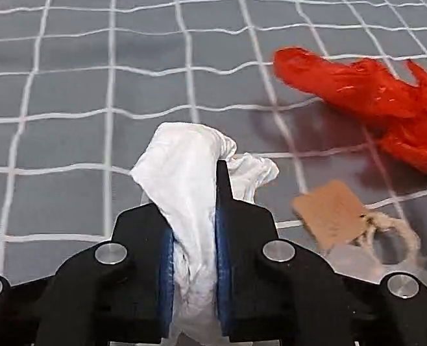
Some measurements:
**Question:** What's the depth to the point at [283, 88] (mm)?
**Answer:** 240 millimeters.

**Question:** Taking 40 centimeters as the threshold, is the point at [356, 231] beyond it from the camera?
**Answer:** No.

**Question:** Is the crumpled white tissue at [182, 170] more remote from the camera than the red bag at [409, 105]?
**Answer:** No.

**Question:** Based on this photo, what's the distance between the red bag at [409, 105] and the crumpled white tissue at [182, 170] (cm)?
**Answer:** 13.4 centimeters.

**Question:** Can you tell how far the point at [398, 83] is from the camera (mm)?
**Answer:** 179 millimeters.

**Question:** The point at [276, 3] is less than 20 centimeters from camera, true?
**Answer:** No.

